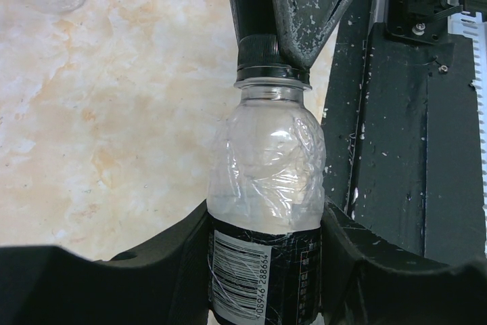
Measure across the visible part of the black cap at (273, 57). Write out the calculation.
Physical span ≈ 1.5 cm
Endpoints: (273, 76), (275, 35)
Apparent span = √((275 - 273)² + (76 - 35)²) = 41 px
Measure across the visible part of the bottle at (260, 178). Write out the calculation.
Physical span ≈ 4.3 cm
Endpoints: (210, 178), (322, 180)
Apparent span = √((322 - 210)² + (180 - 178)²) = 112 px
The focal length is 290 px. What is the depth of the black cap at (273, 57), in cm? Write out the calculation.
Distance from the camera = focal length · physical span / apparent span = 290 · 1.5 / 41 = 10.6 cm
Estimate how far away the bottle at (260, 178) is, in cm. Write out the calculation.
Distance from the camera = focal length · physical span / apparent span = 290 · 4.3 / 112 = 11.1 cm
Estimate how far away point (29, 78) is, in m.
0.270
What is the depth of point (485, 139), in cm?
28.3
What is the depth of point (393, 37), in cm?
32.1
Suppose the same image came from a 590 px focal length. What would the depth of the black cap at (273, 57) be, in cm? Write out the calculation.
Distance from the camera = focal length · physical span / apparent span = 590 · 1.5 / 41 = 21.6 cm
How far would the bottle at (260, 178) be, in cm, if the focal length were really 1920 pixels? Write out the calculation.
Distance from the camera = focal length · physical span / apparent span = 1920 · 4.3 / 112 = 73.7 cm
